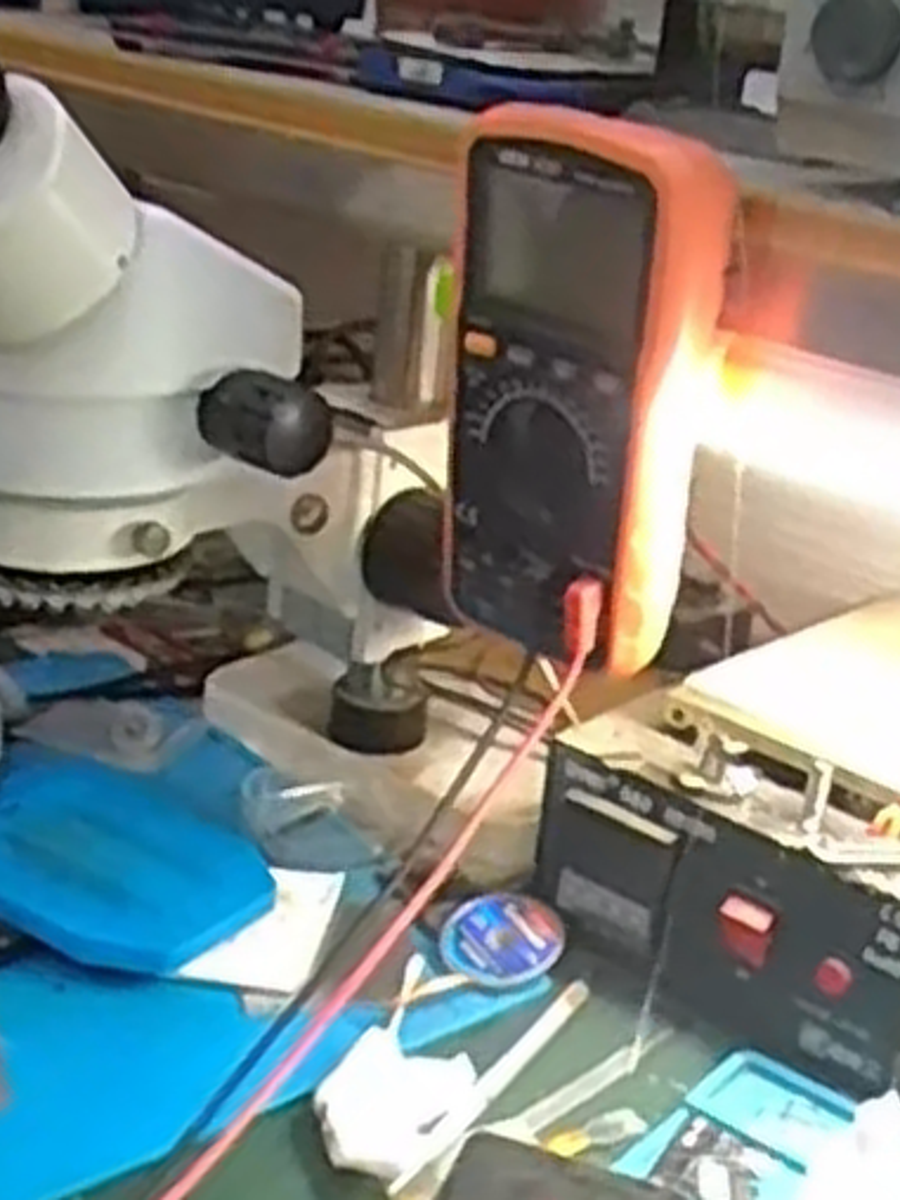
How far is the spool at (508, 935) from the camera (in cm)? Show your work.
Edge pixels: (437, 940), (565, 940)
Physical size ≈ 4.9 cm
Size in the image = 565 − 437 = 128 px
Focal length ≈ 1640 px
Distance from the camera = focal length × physical size ÷ size in the image = 1640 × 4.9 ÷ 128 = 62.8 cm
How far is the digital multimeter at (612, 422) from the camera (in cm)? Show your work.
Edge pixels: (620, 118), (539, 653)
Physical size ≈ 18.2 cm
Size in the image = √((620 − 539)² + (653 − 118)²) = 541 px
Distance from the camera = focal length × physical size ÷ size in the image = 1640 × 18.2 ÷ 541 = 55.2 cm
